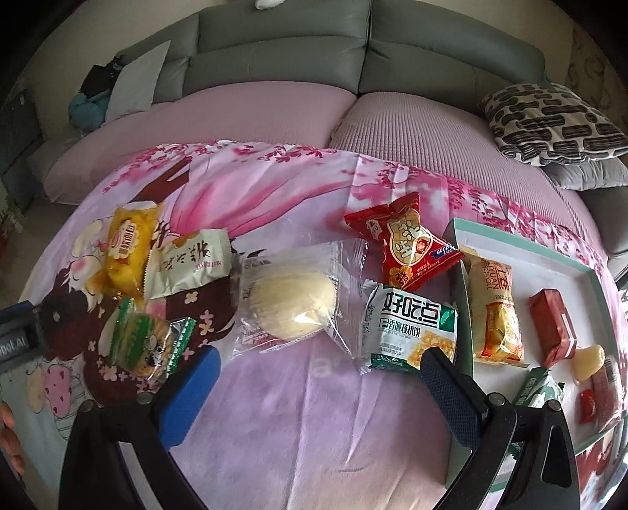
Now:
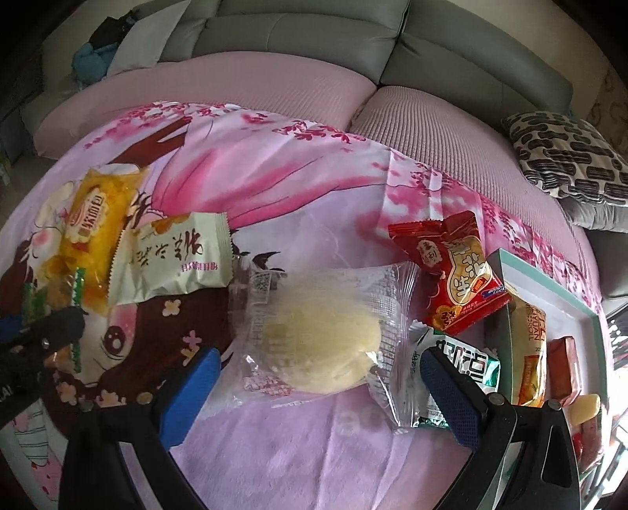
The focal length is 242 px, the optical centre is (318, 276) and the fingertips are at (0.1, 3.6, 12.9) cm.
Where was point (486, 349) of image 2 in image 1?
[445, 302]
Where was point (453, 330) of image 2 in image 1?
[411, 289]
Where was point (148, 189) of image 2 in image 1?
[166, 218]
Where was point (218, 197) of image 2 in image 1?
[220, 218]
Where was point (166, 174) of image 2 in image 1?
[178, 206]
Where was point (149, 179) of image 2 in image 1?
[165, 211]
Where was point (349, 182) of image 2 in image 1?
[321, 189]
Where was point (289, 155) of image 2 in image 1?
[272, 176]
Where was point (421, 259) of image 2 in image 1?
[372, 236]
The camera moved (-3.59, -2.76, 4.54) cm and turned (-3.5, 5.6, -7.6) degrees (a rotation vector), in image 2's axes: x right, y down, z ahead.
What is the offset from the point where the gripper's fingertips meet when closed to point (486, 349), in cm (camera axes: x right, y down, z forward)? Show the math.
Match in image 1: (445, 302)
Lens distortion: too large to triangulate
Depth ≈ 13.9 cm
Right of the camera ≈ 12.2 cm
Down from the camera ≈ 5.3 cm
Offset = (right, down, depth) - fingertips = (12.2, 5.3, 13.9) - (0.1, 3.6, 12.9) = (12.1, 1.7, 1.0) cm
Between the fingers? no
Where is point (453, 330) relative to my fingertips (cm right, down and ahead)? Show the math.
Match in image 1: (411, 289)
Lens distortion: too large to triangulate
Depth ≈ 13.6 cm
Right of the camera ≈ 8.7 cm
Down from the camera ≈ 3.5 cm
Offset = (right, down, depth) - fingertips = (8.7, 3.5, 13.6) - (0.1, 3.6, 12.9) = (8.6, -0.1, 0.7) cm
Between the fingers? no
